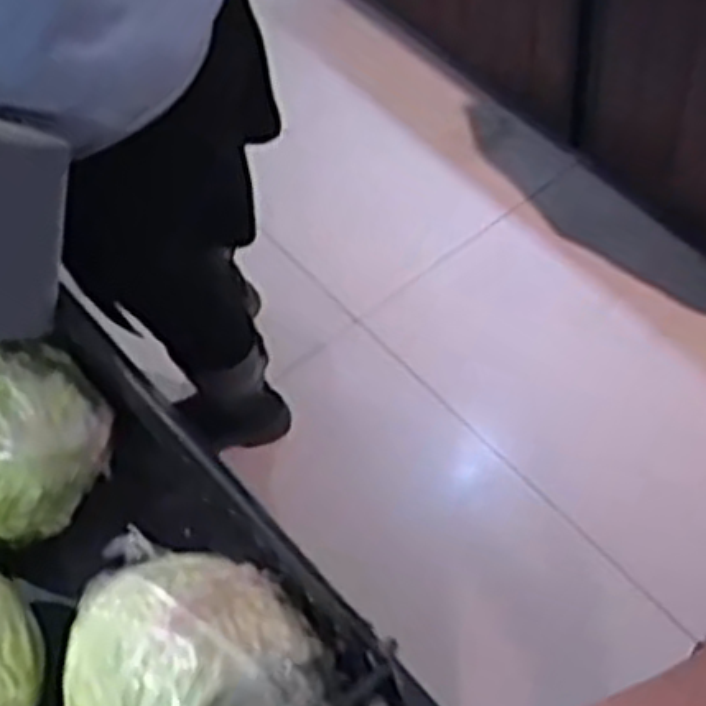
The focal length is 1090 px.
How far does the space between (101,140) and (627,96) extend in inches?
42.01

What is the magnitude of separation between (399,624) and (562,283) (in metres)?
0.618

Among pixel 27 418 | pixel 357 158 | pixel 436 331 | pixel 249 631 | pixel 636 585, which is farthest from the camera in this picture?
pixel 357 158

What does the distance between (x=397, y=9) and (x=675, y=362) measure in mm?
879

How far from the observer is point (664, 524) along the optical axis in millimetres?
1633

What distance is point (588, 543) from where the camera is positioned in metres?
1.630

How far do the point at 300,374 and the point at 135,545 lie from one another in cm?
109.4

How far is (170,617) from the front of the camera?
1.944ft

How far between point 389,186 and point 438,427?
0.494m

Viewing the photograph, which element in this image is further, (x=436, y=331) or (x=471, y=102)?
(x=471, y=102)

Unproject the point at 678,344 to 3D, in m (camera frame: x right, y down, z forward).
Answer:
(0.528, -0.013, 1.738)

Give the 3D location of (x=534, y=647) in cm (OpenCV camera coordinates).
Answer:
(27.0, 44.0, 158.6)

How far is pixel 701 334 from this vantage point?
173.8 cm

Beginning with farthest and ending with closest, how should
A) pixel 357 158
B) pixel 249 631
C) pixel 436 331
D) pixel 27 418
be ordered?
pixel 357 158 > pixel 436 331 > pixel 27 418 > pixel 249 631

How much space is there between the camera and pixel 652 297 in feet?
5.806

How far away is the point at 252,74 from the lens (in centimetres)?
116.0

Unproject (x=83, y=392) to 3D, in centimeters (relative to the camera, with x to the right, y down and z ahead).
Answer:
(-18.3, 2.8, 75.6)

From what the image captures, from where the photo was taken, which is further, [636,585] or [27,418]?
[636,585]

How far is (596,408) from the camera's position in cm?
171.0

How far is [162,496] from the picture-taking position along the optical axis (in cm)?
78.6

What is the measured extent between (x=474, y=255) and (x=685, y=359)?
15.22 inches

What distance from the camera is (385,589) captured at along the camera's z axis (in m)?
1.620

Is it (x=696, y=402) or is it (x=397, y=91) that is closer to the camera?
(x=696, y=402)
